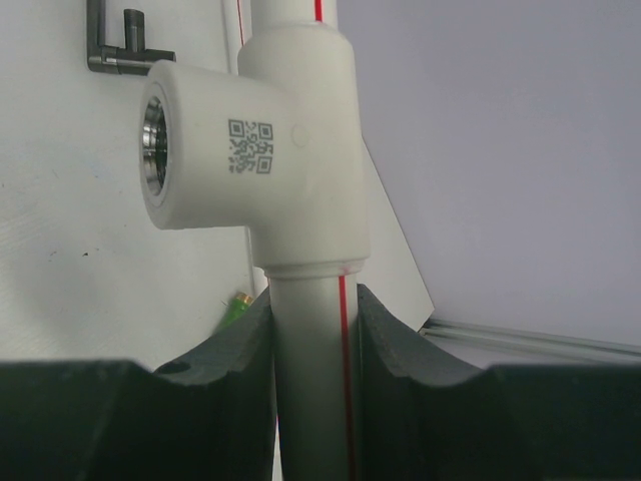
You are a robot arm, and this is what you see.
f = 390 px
The distance from the camera to the spot at (509,113) is 50.4 cm.
The scene depth at the spot at (364,139) is 68.1 cm.
Looking through the camera, the spot at (489,410) is about 3.5 cm away.
Judging by eye, the spot at (86,235) is 40.5 cm from the camera.
The depth of the spot at (249,50) is 10.4 cm.
In camera coordinates, the spot at (418,342) has a depth of 9.0 cm.
Looking through the camera, the spot at (232,199) is about 8.9 cm away.
